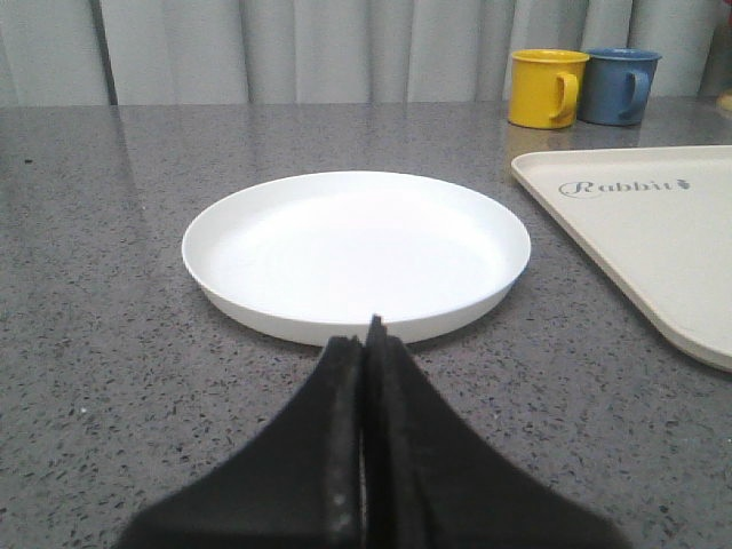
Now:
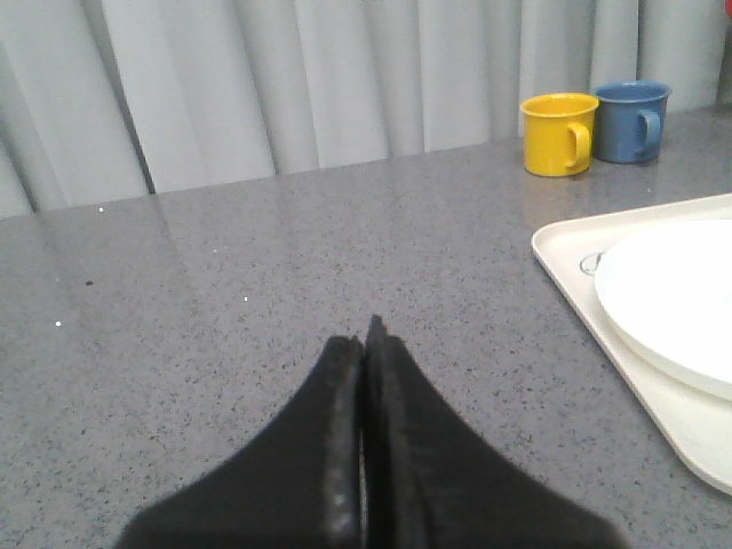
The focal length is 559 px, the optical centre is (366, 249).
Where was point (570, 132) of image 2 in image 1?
[558, 79]
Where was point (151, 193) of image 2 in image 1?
[112, 104]
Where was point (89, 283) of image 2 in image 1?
[29, 164]
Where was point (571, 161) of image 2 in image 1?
[556, 111]
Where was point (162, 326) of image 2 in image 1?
[104, 200]
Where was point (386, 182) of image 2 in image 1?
[364, 120]
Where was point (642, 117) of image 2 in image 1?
[631, 76]
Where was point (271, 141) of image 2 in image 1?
[249, 68]
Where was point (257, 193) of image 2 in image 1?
[227, 116]
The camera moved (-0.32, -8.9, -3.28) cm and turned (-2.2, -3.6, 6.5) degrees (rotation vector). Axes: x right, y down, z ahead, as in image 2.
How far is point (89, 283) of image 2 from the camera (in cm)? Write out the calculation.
In image 1: (29, 164)
Lens distortion: small
Without the rotation = (29, 164) rotated by (2.2, 3.6, -6.5) degrees = (65, 181)
Parallax in y = 181 - 283 = -102 px
Pixels from centre = 181 - 249 = -68 px
Depth = (focal length · move down - pixels from centre · move ahead) / parallax = (559 · (-8.9) - (-68) · (-3.28)) / (-102) = (-4975.1 - 223.04) / (-102) = -5198.14 / (-102) = 51.0 cm
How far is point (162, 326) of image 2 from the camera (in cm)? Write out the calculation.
In image 1: (104, 200)
Lens distortion: small
Without the rotation = (104, 200) rotated by (2.2, 3.6, -6.5) degrees = (140, 207)
Parallax in y = 207 - 326 = -119 px
Pixels from centre = 207 - 249 = -42 px
Depth = (focal length · move down - pixels from centre · move ahead) / parallax = (559 · (-8.9) - (-42) · (-3.28)) / (-119) = (-4975.1 - 137.76) / (-119) = -5112.86 / (-119) = 43.0 cm
